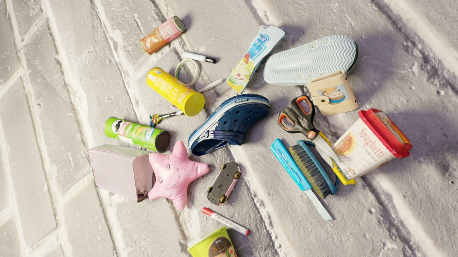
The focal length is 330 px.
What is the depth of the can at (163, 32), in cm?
103.9
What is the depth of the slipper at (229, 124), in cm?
84.0
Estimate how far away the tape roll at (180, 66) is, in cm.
99.5
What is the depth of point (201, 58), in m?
0.970
